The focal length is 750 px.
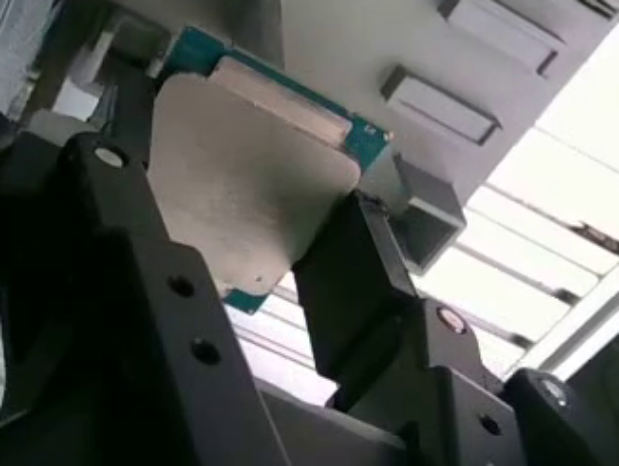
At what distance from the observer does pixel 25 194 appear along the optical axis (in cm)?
9.9

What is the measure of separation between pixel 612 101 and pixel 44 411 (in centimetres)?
37.8

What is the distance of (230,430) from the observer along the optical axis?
6.9cm

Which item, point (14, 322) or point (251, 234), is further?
point (251, 234)

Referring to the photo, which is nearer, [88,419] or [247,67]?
[88,419]

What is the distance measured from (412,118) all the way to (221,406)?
31.6 cm

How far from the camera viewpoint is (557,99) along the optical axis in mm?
392

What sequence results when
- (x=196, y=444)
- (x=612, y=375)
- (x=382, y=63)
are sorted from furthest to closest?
(x=612, y=375) > (x=382, y=63) > (x=196, y=444)

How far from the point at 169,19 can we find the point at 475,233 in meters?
0.21

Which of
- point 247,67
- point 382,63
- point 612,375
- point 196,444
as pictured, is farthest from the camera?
point 612,375

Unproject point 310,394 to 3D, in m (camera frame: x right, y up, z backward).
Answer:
(-0.001, -0.105, -0.498)

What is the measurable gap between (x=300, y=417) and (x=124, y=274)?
0.03 metres

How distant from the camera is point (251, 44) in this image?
0.949 ft

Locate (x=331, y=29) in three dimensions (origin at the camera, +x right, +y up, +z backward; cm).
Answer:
(1.0, 9.6, -35.8)

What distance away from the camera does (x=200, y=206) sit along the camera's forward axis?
0.15 m

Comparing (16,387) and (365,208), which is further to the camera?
(365,208)

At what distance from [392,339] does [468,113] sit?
0.884ft

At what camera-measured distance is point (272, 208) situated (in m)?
0.15

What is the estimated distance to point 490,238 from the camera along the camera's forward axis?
0.44 metres

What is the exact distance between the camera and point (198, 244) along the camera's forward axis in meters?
0.15

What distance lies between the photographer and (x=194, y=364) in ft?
0.24

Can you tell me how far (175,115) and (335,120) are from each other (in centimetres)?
3.0

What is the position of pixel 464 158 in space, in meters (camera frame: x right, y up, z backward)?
(0.078, 0.038, -0.401)
